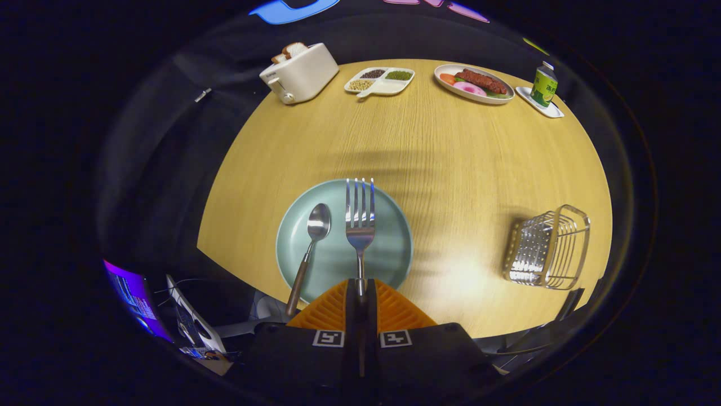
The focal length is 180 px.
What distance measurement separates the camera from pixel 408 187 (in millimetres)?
270

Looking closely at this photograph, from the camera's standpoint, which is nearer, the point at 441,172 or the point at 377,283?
the point at 377,283

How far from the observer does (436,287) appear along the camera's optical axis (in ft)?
0.722

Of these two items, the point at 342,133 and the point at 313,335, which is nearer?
the point at 313,335

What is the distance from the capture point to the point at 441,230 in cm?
24.0

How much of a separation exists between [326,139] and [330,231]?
211 millimetres

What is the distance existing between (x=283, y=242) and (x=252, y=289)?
120.0 centimetres

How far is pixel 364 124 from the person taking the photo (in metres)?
0.327

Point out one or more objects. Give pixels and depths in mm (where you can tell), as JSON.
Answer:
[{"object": "round pale-green plate", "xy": [388, 254], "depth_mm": 240}, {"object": "shiny steel fork", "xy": [360, 216]}, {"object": "small white saucer", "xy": [554, 111]}, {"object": "brown wooden handle", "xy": [298, 283], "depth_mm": 231}, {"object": "round light-wood table", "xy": [450, 153], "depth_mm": 266}]

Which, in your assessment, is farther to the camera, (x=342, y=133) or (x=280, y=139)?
(x=280, y=139)

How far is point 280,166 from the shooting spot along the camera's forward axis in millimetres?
351

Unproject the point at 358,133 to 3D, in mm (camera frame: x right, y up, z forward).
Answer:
(-12, 166, 323)

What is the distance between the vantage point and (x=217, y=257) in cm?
34.0

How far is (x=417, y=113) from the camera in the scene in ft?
1.004

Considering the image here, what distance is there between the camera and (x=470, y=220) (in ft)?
0.761

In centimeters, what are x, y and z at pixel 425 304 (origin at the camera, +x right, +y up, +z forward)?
(8.5, -15.1, 21.6)

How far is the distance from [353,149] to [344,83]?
0.306m

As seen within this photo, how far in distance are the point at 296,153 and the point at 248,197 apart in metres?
0.156
